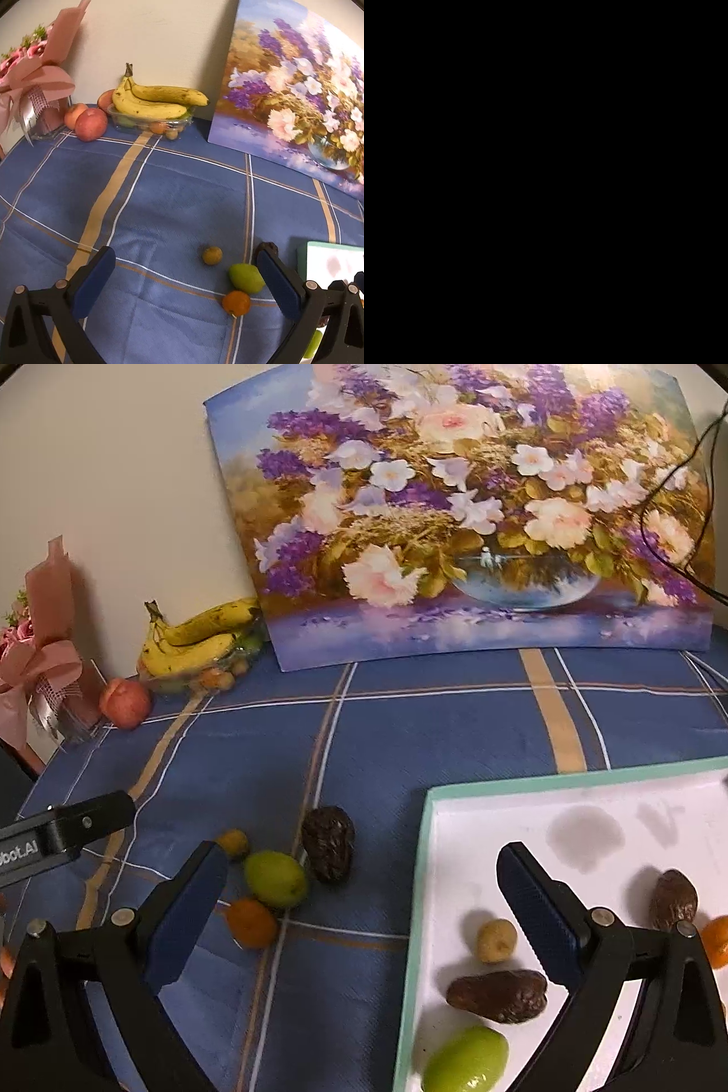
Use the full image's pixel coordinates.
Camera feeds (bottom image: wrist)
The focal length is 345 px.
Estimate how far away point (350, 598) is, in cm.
35.3
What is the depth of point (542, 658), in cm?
32.5
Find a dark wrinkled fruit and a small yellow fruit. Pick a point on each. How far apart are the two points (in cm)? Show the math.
Dark wrinkled fruit: at (328, 850), depth ≈ 22.1 cm
Small yellow fruit: at (496, 939), depth ≈ 15.4 cm
Offset across the image ≈ 10.1 cm
Depth offset = 22.1 - 15.4 = 6.7 cm
Total distance = sqrt(offset across the image^2 + depth offset^2) = sqrt(10.1^2 + 6.7^2) = 12.1 cm
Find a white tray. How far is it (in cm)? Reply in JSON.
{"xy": [585, 812], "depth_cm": 20.3}
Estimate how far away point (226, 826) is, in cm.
27.8
